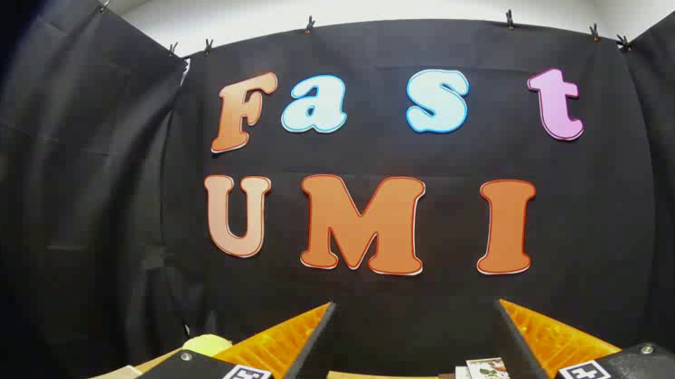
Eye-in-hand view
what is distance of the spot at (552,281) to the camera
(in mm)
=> 623 mm
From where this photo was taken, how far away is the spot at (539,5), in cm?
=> 92.5 cm
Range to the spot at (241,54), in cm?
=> 115.2 cm
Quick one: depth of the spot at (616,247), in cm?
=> 56.6 cm
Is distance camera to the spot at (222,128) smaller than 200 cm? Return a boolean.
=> True
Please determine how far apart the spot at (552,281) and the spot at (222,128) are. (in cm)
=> 126.5 cm
